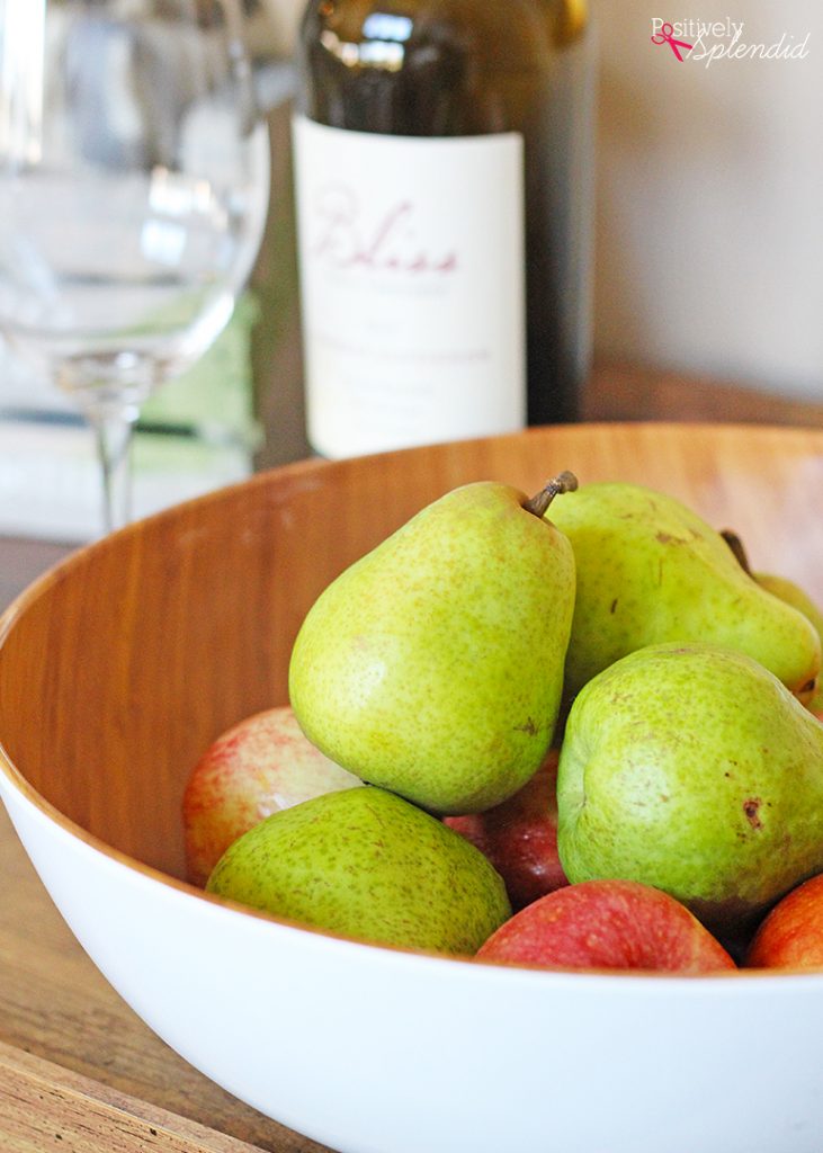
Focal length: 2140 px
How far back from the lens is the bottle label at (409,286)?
about 0.760 metres
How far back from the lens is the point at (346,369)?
about 0.785 metres
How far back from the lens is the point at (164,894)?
about 0.463 metres
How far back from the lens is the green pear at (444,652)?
about 0.528 metres
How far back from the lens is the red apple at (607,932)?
about 0.487 metres
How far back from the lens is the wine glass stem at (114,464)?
about 0.780 metres
